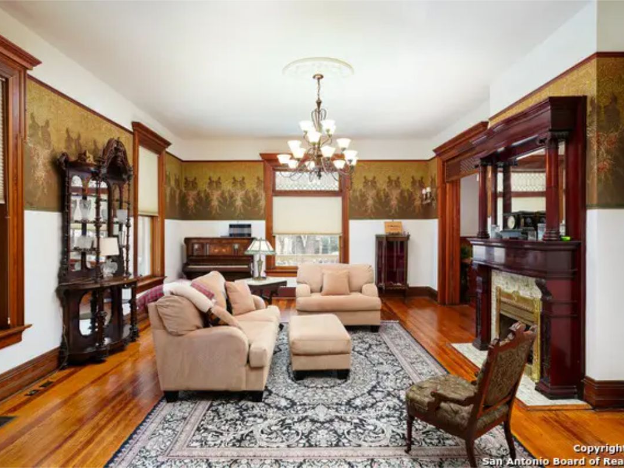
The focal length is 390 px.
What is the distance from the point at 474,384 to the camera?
103 inches

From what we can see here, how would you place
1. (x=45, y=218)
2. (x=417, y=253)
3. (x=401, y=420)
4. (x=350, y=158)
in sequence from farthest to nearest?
(x=417, y=253)
(x=350, y=158)
(x=45, y=218)
(x=401, y=420)

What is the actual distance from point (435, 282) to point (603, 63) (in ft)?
16.2

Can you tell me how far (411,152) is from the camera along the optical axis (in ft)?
25.7

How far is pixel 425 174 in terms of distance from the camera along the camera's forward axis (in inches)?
309

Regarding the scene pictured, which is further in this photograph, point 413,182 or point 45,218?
point 413,182

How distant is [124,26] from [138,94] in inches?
73.6

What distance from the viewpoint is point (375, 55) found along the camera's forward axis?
393 centimetres

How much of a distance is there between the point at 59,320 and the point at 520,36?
5176 mm

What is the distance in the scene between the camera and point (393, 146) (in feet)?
25.7

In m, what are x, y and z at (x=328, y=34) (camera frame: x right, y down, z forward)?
(0.14, -1.79, 3.51)

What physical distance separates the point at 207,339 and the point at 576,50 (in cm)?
390

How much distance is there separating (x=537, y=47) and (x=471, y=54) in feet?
1.97

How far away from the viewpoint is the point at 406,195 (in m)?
7.86

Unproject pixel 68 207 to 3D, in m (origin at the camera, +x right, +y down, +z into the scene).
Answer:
(-2.46, -0.27, 3.95)

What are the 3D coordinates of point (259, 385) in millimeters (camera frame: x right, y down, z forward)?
(-426, 1239, 3192)

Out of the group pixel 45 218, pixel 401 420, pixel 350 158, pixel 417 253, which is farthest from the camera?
pixel 417 253

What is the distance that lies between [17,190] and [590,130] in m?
4.80

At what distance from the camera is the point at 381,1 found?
3.03 m

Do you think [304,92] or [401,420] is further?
[304,92]

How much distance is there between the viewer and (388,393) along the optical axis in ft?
11.0

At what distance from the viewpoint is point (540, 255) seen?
3.32 m
